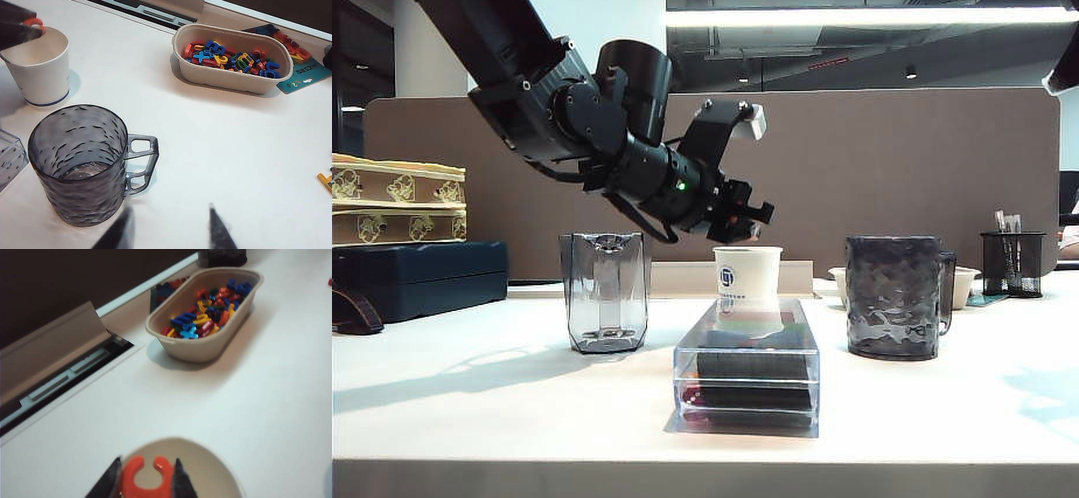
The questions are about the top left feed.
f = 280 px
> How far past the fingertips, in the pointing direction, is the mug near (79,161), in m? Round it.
~0.17 m
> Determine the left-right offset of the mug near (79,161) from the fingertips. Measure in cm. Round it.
12 cm to the left
